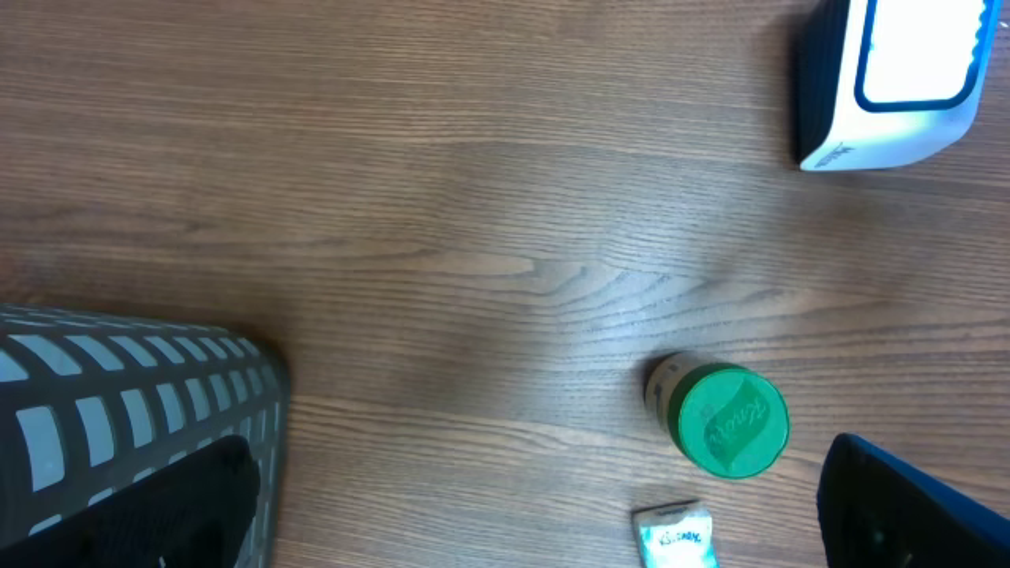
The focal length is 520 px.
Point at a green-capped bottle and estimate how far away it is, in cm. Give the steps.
Pixel: (717, 404)
Opposite edges: (693, 461), (740, 367)
Size in pixels = √((740 - 693)² + (461 - 367)²) = 105 px
True size ≈ 6.2 cm
Depth = focal length × true size / size in pixels = 520 × 6.2 / 105 = 30.7 cm
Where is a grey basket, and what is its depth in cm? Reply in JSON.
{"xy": [128, 388], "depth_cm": 20.0}
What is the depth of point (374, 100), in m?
0.396
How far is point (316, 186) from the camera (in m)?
0.396
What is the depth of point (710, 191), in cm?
38.5
